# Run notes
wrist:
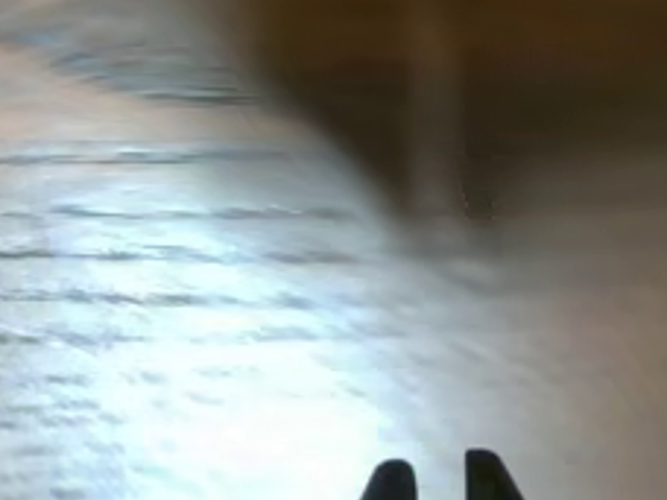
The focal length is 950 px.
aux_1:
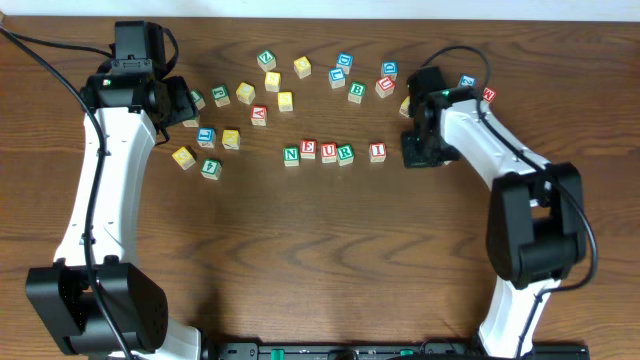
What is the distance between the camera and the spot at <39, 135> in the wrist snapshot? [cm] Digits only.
11.0
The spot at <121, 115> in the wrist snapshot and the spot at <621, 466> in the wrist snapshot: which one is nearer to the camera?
spot at <121, 115> in the wrist snapshot
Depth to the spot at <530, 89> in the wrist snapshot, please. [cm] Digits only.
10.7
